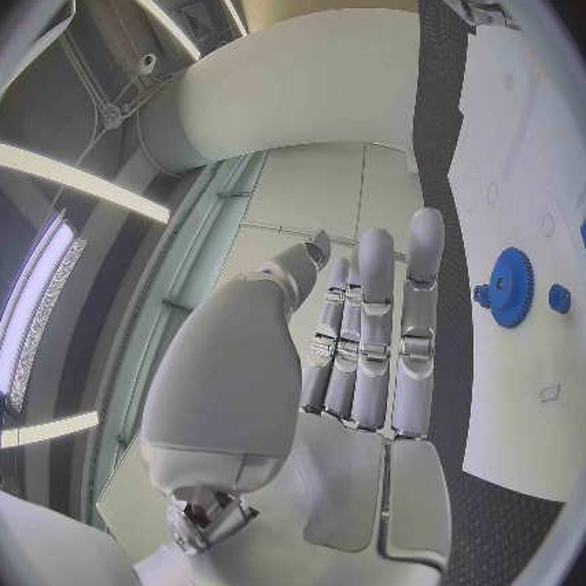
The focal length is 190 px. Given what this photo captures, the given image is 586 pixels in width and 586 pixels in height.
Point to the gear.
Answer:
(509, 287)

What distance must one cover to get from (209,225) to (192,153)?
2.217 ft

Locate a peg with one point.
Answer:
(557, 299)

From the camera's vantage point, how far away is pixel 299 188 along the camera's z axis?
1.466 m

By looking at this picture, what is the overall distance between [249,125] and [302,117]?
0.427m

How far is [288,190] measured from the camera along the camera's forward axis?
149.0 cm

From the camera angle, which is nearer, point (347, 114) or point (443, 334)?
point (443, 334)

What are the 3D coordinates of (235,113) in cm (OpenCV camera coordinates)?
(-42.3, -109.8, 114.1)

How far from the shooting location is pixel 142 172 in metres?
1.389

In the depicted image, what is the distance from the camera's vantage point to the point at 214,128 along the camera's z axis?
4.094 ft

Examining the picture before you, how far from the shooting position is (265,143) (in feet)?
4.563

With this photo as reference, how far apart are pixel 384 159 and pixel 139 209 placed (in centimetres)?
197.9

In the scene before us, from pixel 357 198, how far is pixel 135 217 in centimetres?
198.7

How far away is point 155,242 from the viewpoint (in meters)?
1.342

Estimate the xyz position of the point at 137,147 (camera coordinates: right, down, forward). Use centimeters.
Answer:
(-149.5, -117.1, 124.7)

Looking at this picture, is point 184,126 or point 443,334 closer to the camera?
point 443,334

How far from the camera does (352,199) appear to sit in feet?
4.288

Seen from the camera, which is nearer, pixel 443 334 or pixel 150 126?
pixel 443 334

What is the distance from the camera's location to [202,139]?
133.6 cm
